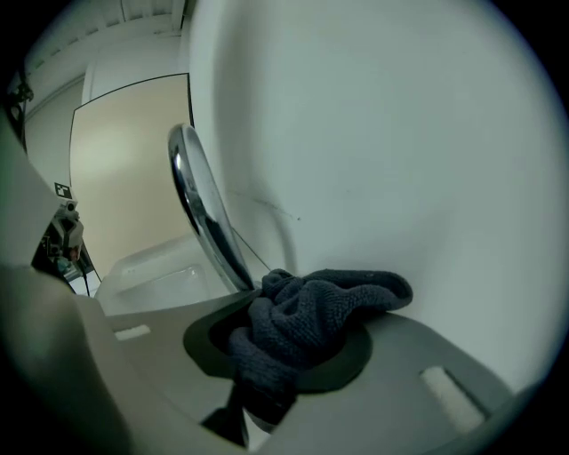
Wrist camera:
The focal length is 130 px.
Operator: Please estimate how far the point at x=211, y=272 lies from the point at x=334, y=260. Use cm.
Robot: 37.6 cm
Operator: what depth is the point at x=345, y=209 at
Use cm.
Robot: 8.1 cm
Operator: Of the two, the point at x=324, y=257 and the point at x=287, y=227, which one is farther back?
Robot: the point at x=287, y=227
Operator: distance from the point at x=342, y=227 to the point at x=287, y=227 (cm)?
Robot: 7.1 cm
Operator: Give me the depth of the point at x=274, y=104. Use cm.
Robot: 10.0 cm
